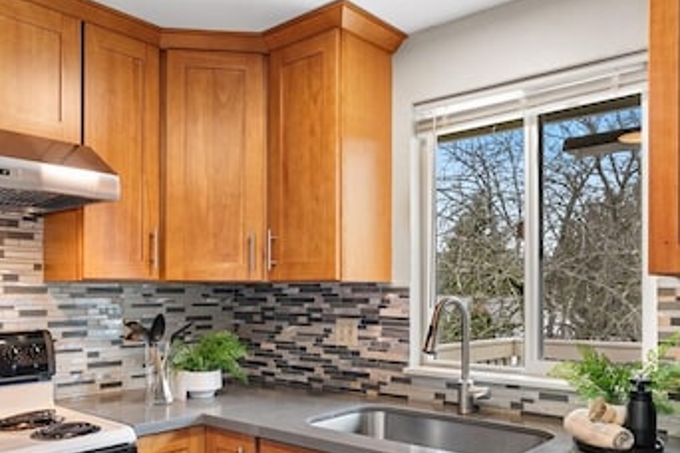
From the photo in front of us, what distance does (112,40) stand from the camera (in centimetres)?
234

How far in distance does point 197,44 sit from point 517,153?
1292 millimetres

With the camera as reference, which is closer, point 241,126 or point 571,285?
point 571,285

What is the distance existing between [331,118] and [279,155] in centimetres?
28

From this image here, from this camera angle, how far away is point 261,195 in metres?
2.47

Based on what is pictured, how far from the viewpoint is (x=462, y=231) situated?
237 centimetres

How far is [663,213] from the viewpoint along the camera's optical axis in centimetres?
145

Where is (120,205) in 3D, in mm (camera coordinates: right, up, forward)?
(-796, 67, 2303)

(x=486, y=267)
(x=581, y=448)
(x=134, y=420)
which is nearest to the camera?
(x=581, y=448)

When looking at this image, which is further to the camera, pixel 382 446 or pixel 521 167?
pixel 521 167

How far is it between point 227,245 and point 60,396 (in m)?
0.85

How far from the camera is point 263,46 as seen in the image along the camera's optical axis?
250cm

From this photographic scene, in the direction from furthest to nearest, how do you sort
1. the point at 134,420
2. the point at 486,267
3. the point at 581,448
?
the point at 486,267
the point at 134,420
the point at 581,448

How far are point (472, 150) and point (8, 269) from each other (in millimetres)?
1751

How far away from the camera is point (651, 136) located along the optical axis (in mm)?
1476

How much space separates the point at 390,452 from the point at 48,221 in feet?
5.16

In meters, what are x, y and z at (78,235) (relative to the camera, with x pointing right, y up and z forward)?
(-0.91, -0.04, 2.21)

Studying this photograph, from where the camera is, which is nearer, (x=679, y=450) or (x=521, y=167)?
(x=679, y=450)

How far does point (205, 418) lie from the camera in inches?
80.1

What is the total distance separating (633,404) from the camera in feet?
4.89

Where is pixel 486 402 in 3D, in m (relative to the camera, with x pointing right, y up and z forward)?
(0.51, -0.62, 2.08)

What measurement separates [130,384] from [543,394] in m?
1.65

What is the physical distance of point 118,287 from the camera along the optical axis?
258 cm
